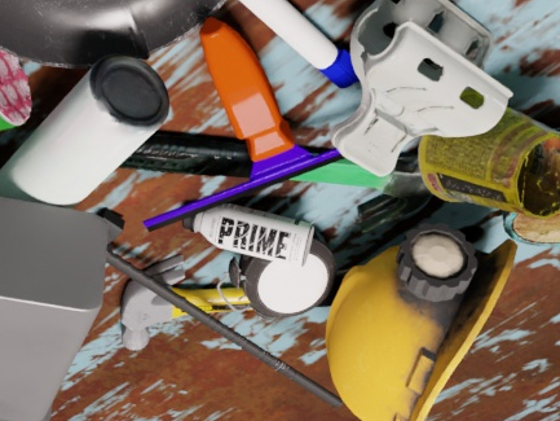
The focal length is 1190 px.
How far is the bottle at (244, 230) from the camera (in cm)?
106.5
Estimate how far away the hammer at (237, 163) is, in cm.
102.2
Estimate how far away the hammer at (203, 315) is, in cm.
114.2
